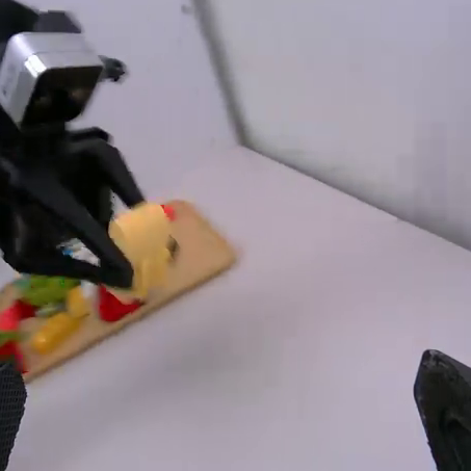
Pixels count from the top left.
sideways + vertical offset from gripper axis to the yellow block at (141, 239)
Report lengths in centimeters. left 4 centimeters, down 3 centimeters
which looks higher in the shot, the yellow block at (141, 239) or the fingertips the yellow block at (141, 239)
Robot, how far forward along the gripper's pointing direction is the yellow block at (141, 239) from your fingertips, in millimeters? approximately 129 millimeters
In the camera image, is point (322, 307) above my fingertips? yes
